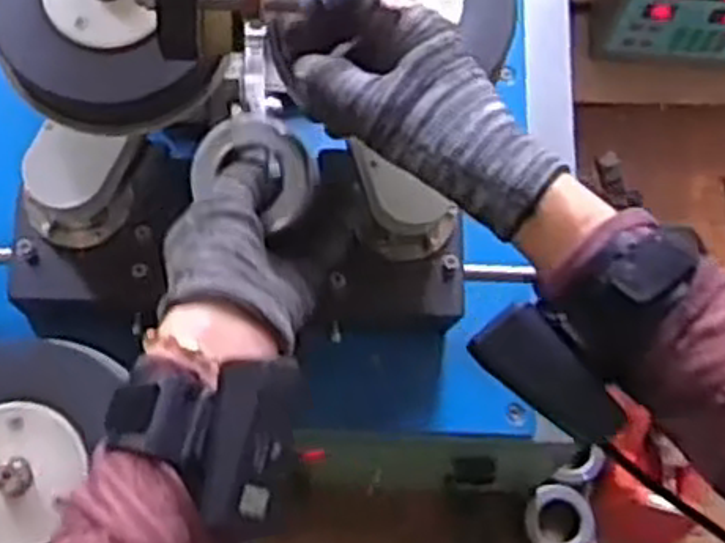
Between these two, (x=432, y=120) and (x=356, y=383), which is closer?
(x=432, y=120)

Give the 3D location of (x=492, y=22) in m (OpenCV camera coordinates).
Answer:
(0.073, -0.140, 0.592)

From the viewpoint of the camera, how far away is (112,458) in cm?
44.1

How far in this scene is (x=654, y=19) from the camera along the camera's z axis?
1.043m

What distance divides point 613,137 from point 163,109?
1.928ft

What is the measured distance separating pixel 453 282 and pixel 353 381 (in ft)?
0.397

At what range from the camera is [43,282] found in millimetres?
679

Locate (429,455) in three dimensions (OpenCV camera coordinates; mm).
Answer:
(51, 141, 824)

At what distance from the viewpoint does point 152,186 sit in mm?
705

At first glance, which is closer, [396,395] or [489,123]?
[489,123]

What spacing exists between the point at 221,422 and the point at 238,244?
9.5cm

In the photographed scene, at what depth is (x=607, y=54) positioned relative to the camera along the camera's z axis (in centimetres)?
110.0

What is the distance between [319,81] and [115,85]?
135 millimetres

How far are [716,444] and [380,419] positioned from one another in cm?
36.4

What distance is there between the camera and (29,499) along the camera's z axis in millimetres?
501

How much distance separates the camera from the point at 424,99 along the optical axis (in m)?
0.475

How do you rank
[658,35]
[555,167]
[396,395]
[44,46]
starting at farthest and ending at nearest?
[658,35], [396,395], [44,46], [555,167]

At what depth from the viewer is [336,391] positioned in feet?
2.557

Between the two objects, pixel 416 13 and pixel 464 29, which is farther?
pixel 464 29

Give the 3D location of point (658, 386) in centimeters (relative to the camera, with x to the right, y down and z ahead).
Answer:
(12.4, 4.8, 45.8)

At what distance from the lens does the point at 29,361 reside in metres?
0.509

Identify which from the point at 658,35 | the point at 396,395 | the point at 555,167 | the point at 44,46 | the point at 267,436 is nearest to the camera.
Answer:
the point at 267,436

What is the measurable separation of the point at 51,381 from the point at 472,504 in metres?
0.473
